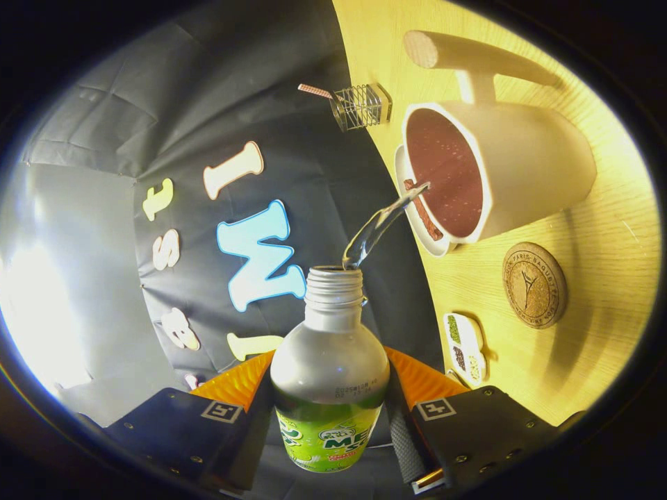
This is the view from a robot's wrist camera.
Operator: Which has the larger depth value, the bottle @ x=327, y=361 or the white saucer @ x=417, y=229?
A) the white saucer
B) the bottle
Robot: A
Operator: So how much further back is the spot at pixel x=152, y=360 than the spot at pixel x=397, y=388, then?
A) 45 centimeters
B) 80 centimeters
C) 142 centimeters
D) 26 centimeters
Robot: B
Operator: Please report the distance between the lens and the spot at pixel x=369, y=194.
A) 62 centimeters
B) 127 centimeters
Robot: A
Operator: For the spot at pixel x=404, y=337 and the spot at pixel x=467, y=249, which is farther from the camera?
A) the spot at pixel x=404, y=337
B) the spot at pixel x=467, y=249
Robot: A
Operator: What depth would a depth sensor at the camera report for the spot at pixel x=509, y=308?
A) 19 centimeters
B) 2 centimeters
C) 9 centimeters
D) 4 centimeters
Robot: A
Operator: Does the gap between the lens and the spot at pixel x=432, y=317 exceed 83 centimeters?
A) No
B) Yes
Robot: A
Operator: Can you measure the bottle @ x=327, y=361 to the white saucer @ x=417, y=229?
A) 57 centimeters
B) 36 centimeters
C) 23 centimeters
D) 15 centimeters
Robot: B
